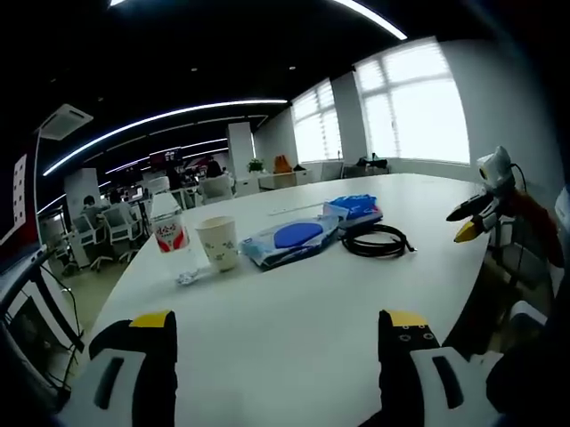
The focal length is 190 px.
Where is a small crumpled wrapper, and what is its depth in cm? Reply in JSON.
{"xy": [188, 277], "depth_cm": 28.4}
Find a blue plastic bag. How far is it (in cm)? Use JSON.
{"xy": [354, 207], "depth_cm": 42.3}
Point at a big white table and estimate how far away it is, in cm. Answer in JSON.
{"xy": [294, 311], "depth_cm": 20.3}
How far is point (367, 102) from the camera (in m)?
2.505
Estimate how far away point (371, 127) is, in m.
2.650
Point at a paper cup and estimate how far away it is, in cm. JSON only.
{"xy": [219, 243], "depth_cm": 29.4}
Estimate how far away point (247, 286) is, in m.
0.264
